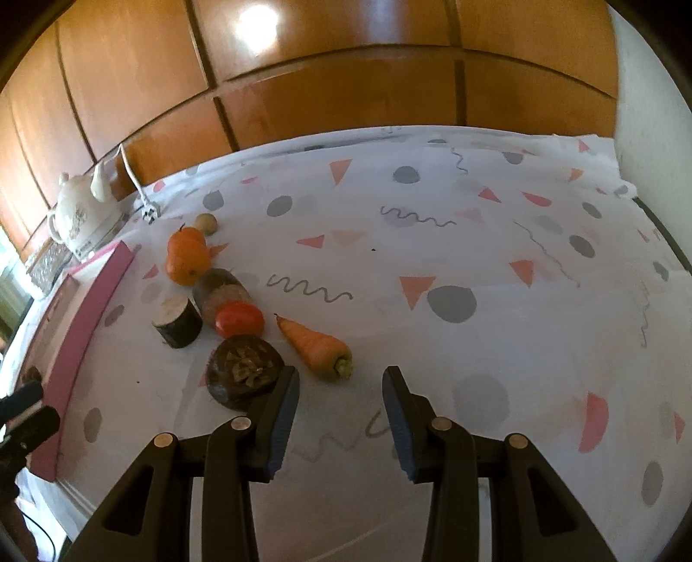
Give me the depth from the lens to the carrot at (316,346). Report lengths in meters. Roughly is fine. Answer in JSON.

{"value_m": 0.13}

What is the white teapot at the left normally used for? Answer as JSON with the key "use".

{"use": "brewing and serving tea"}

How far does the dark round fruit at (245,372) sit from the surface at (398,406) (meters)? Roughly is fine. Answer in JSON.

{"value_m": 0.08}

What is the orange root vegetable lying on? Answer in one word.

Tablecloth

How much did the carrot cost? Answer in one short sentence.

I can't tell the carrot's price from the photo.

